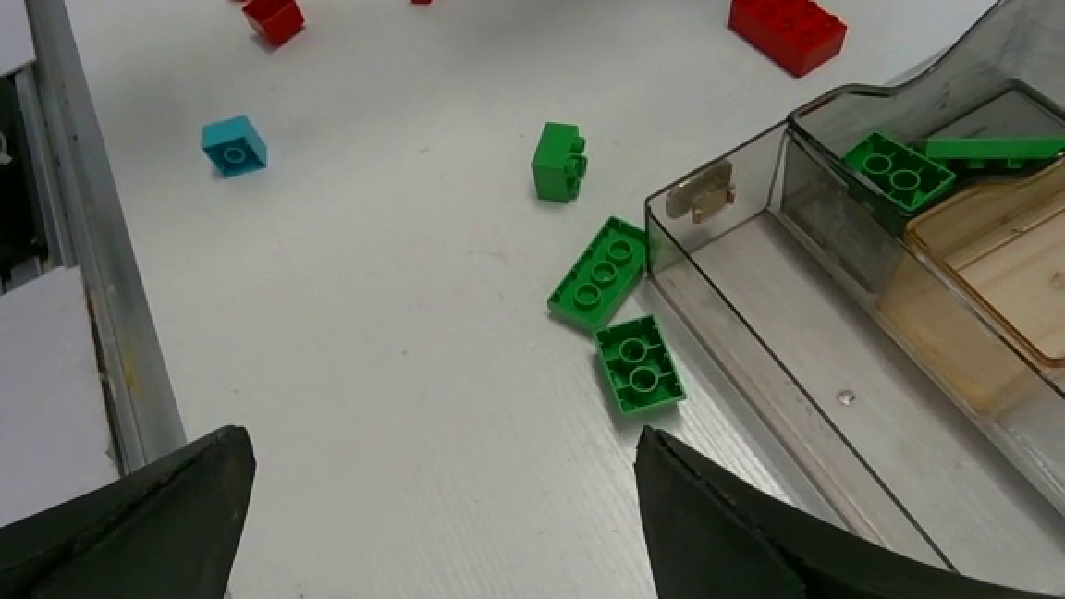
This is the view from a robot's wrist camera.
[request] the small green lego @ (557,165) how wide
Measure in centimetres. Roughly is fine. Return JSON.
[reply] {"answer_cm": 3}
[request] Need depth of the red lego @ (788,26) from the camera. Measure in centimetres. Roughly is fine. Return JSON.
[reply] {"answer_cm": 42}
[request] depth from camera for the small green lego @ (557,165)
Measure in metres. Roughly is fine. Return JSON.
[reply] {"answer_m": 0.40}
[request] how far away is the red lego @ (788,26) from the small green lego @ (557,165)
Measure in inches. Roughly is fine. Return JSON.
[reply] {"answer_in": 6}
